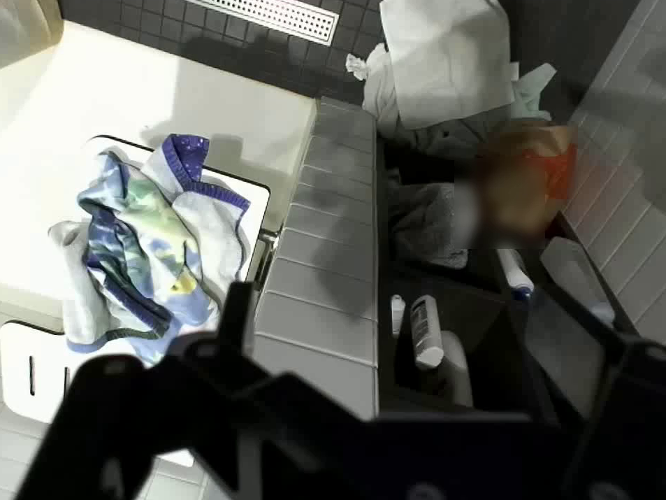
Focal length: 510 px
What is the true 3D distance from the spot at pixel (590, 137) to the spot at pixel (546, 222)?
They're about 237 mm apart.
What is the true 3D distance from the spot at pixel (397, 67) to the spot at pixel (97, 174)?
They're about 660 mm apart.
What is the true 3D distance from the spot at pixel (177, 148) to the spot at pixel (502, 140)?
They're about 682 mm apart.
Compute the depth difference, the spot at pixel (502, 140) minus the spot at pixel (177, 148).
Depth difference is 294 mm.
